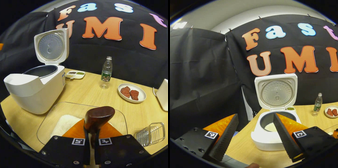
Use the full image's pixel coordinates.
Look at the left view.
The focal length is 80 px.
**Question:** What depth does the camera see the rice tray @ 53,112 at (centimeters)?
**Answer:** 29 centimetres

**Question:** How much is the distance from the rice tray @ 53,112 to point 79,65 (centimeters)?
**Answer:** 63 centimetres

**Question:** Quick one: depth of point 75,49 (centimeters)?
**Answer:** 71 centimetres

